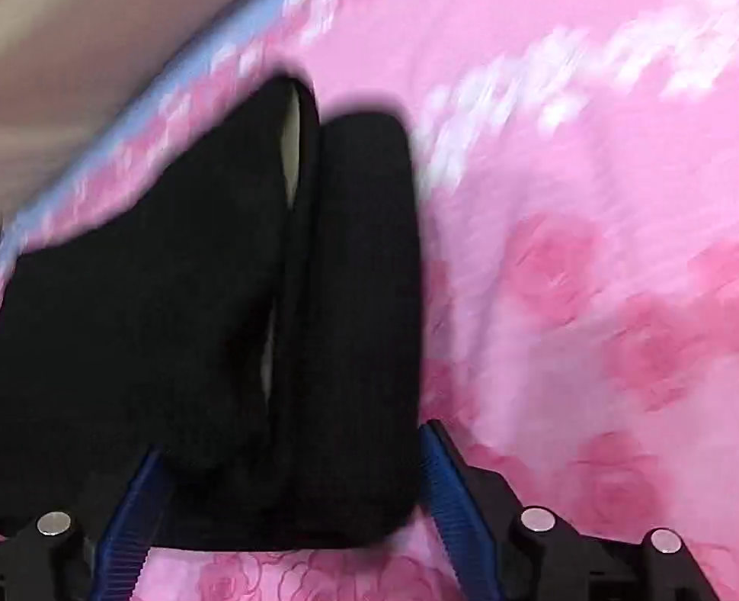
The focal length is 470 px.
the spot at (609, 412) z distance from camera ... 10 cm
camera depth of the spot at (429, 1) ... 22 cm
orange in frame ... False
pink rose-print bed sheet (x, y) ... (678, 266)
